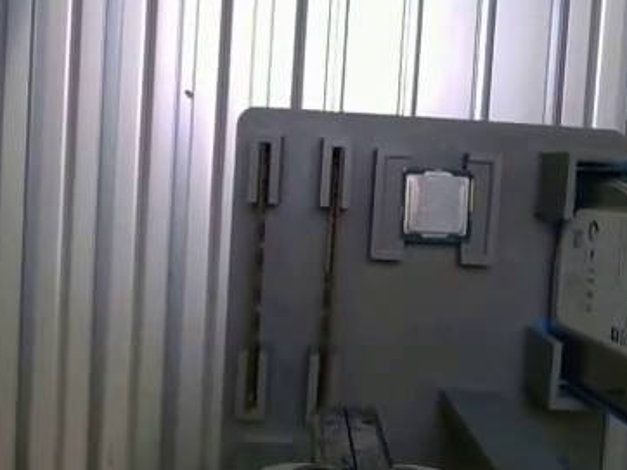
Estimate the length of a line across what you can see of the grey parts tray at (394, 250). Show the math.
True size ~ 16.8 cm
Edges: (230, 290), (546, 307)
Apparent size = sqrt((546 - 230)**2 + (307 - 290)**2) = 316 px
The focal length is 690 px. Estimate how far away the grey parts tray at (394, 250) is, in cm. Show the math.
Depth = focal length * true size / apparent size = 690 * 16.8 / 316 = 36.7 cm
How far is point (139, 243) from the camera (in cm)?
36.8
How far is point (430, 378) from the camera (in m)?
0.366
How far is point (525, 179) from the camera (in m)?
0.359
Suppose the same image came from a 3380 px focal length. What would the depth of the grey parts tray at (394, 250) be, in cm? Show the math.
Depth = focal length * true size / apparent size = 3380 * 16.8 / 316 = 179.7 cm
